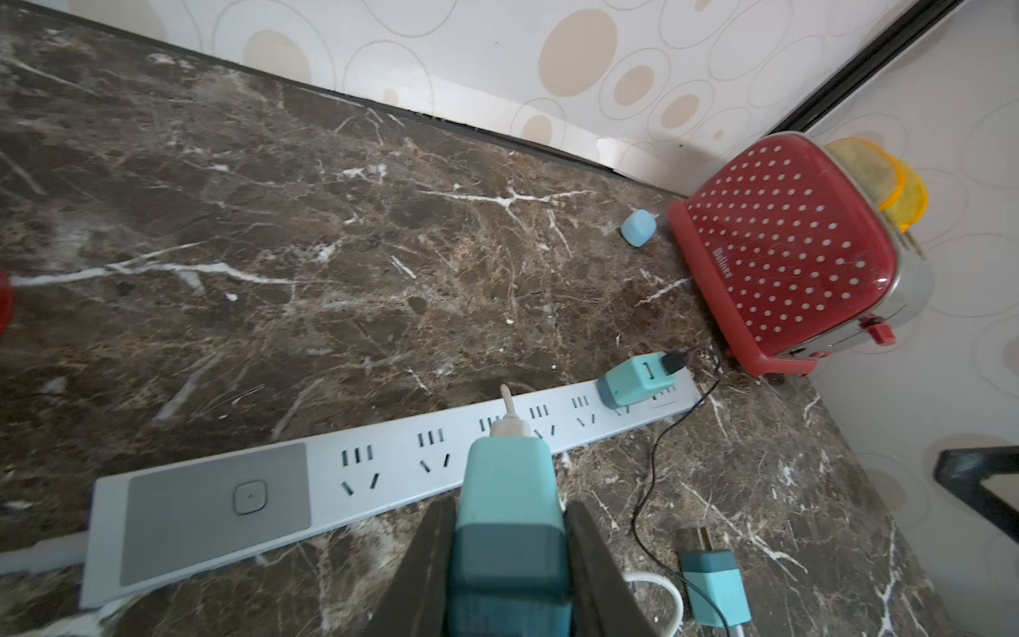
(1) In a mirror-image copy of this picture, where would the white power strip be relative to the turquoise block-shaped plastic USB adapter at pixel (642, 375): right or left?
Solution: Right
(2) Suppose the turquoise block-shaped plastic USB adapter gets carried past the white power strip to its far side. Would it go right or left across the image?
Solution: Left
